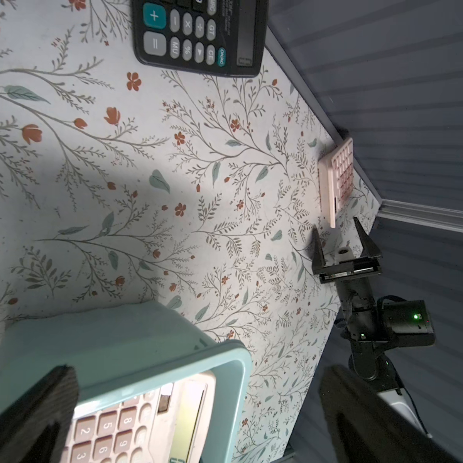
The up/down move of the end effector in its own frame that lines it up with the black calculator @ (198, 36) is 5.3 inches up.
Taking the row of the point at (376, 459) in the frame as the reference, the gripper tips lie above it.
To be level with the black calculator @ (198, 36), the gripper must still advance 10.4 inches.
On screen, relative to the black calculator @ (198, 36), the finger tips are lower.
